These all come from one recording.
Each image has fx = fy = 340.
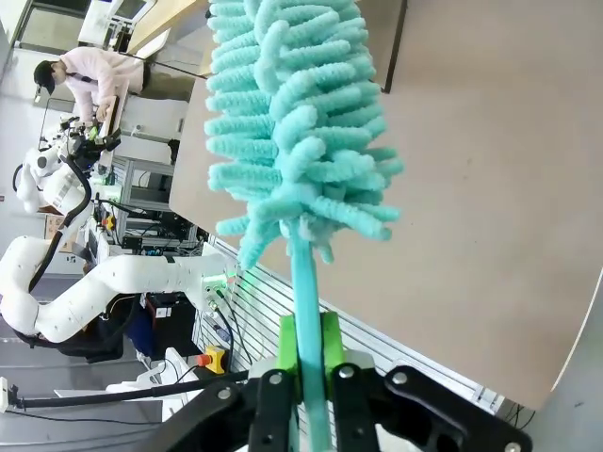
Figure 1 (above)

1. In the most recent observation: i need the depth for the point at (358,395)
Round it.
~9 centimeters.
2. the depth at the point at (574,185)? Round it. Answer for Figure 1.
~32 centimeters.
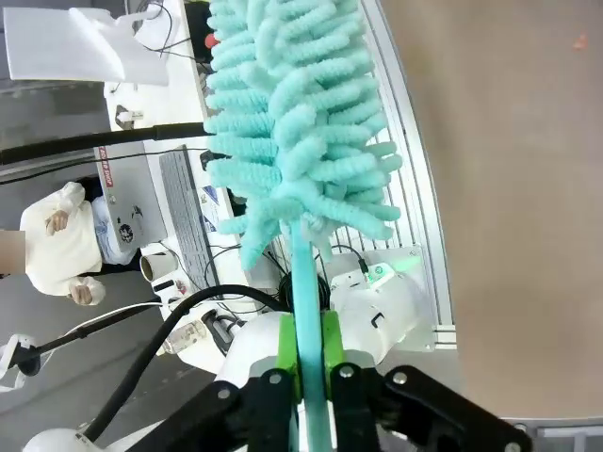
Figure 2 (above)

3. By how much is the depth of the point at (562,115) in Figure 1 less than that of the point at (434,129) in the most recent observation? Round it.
12 centimeters.
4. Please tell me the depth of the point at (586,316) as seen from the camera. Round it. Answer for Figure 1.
~30 centimeters.
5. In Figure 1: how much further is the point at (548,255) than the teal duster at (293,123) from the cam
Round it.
~24 centimeters.
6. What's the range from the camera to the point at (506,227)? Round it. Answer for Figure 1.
~40 centimeters.
